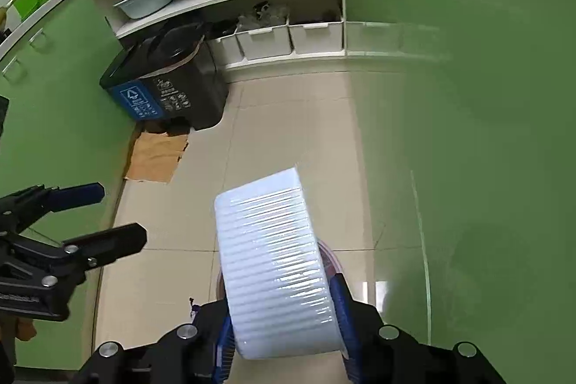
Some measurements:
the white box at x=267, y=42 / the white ribbed tray at x=279, y=300 distance (centimeters):
110.1
grip width for the white ribbed tray (centimeters):
3.6
closer one (the white ribbed tray, the white box at x=267, y=42):
white ribbed tray
